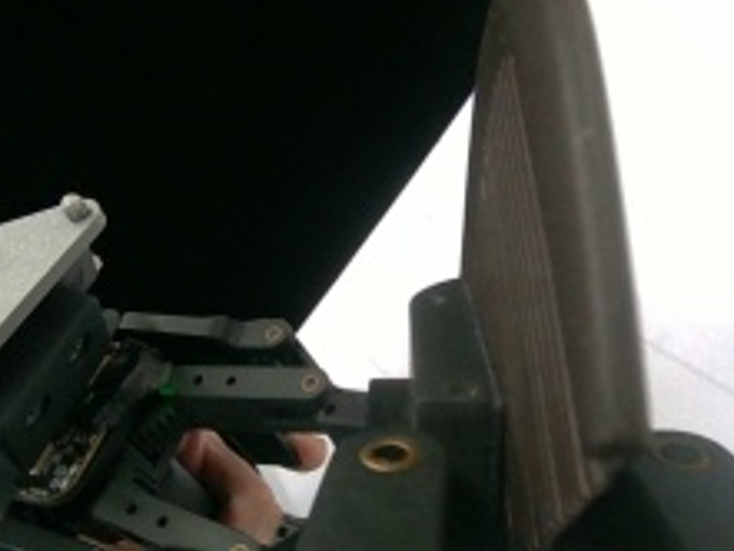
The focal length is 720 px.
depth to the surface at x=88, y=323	204 millimetres
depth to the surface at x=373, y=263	503 millimetres
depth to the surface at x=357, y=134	1181 millimetres
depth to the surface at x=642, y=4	417 millimetres
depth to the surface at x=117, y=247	1102 millimetres
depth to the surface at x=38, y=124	1013 millimetres
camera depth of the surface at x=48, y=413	194 millimetres
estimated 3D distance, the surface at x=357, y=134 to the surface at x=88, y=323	1008 millimetres
